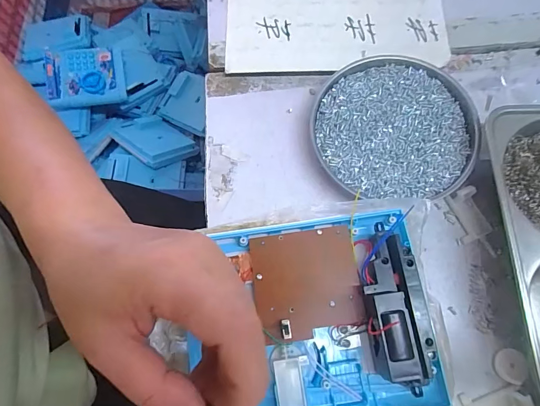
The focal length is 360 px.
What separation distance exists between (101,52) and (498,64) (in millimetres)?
784

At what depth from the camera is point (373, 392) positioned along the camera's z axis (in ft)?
0.789

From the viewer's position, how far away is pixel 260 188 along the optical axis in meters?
0.321

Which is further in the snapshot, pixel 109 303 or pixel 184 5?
pixel 184 5

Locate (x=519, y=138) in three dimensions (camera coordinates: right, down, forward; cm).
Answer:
(19.4, -5.0, 28.3)

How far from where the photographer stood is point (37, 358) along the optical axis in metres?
0.278

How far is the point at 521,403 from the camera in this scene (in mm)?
254

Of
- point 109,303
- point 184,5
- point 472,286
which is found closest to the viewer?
point 109,303

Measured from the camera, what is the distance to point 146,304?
15.5cm

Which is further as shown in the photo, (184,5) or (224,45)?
(184,5)

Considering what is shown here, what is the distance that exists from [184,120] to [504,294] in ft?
2.433

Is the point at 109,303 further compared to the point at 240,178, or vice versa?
the point at 240,178

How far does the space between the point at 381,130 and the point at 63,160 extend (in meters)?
0.246

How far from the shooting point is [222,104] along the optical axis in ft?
1.133

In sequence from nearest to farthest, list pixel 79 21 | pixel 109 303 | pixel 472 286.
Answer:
pixel 109 303, pixel 472 286, pixel 79 21

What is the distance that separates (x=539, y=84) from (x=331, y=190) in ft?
0.730

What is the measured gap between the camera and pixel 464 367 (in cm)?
27.3

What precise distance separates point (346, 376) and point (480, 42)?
326 mm

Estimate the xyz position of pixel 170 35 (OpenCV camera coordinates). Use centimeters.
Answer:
(-26.7, -44.9, 97.8)

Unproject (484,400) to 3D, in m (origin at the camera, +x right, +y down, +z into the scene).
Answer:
(0.156, 0.143, 0.264)

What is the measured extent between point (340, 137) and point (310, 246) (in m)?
0.105

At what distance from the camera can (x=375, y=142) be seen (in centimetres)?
31.1

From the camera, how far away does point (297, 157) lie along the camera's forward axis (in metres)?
0.328
